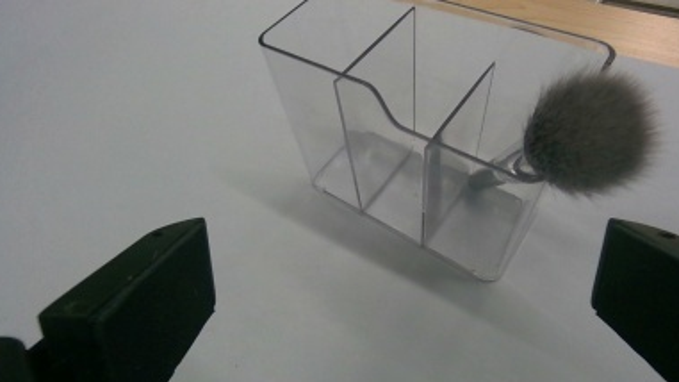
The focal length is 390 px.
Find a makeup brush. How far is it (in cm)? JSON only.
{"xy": [589, 143], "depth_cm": 8.3}
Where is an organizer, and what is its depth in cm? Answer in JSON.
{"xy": [410, 81], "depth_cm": 20.4}
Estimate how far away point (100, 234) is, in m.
0.245
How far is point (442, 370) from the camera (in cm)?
18.1
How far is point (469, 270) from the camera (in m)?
0.203
